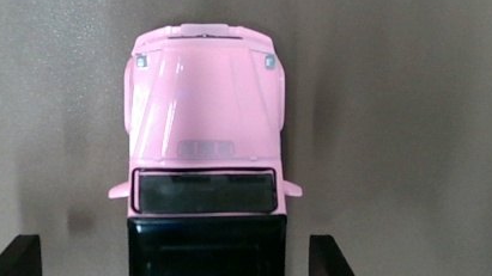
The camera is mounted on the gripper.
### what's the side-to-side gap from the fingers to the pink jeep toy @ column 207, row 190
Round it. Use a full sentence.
For the fingers to line up with the pink jeep toy @ column 207, row 190, the hand should shift 1 cm right.

